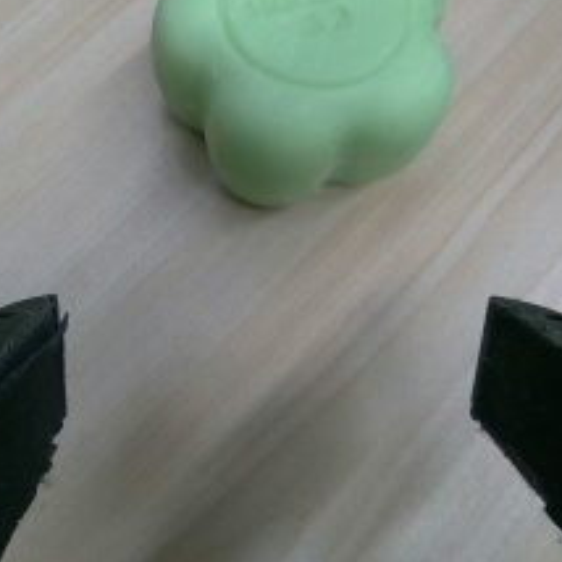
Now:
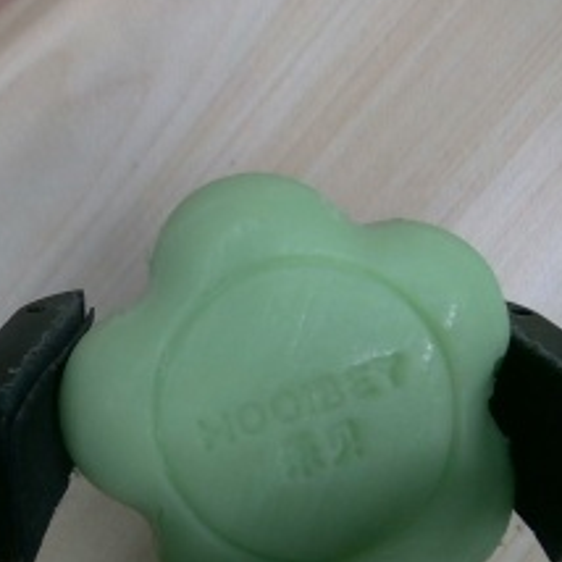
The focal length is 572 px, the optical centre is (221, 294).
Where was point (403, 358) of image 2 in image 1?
out of view
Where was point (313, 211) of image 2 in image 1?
out of view
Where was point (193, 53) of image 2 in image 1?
out of view
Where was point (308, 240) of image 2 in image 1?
out of view
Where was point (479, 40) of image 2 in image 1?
out of view
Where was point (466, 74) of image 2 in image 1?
out of view
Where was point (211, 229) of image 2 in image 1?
out of view
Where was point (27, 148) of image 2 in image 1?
out of view
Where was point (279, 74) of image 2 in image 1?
out of view
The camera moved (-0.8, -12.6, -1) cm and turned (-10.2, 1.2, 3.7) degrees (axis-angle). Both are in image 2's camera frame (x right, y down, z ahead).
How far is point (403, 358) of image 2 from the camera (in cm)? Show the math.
In image 1: out of view, so can't triangulate
Depth ≈ 7.3 cm
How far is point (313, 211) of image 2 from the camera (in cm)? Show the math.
In image 1: out of view, so can't triangulate
Depth ≈ 7.5 cm
